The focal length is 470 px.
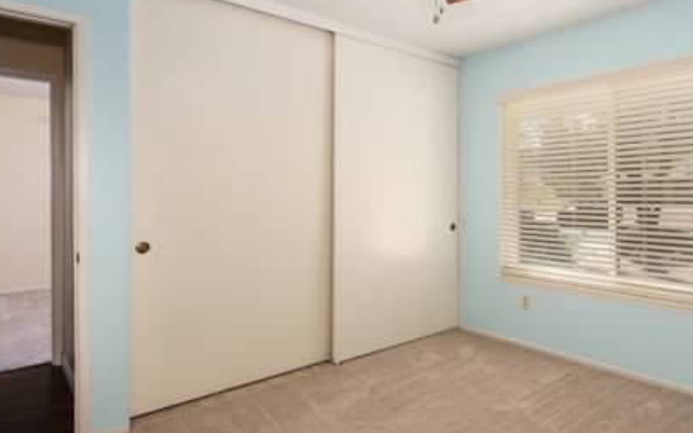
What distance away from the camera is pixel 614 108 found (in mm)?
2979

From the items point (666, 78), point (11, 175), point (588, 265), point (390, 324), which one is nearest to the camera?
point (666, 78)

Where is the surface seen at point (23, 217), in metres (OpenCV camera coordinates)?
(-4.01, 0.01, 7.38)

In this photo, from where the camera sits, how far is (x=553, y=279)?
3.45 metres

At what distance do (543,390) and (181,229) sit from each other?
98.4 inches

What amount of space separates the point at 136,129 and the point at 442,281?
2656 millimetres

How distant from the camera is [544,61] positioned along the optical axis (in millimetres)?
3488

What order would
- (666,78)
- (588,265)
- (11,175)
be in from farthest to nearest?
1. (11,175)
2. (588,265)
3. (666,78)

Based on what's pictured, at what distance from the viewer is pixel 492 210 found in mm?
4002

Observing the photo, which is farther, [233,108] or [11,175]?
[11,175]

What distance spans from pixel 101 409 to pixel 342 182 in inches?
78.0

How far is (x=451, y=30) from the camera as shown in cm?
357

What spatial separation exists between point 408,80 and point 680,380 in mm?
3092

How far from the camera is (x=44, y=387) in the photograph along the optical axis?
3.80 m

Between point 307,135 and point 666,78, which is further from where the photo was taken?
point 307,135

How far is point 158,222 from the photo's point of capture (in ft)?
10.3

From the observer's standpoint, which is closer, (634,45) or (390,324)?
(634,45)

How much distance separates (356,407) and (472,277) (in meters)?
1.83

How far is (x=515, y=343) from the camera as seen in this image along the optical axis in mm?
3766

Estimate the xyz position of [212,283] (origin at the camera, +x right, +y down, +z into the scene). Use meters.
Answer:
(-0.78, 0.43, 3.30)

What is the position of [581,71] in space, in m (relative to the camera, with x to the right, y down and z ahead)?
(1.78, -1.09, 3.20)

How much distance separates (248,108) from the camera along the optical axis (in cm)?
337

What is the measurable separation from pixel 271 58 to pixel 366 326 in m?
2.12
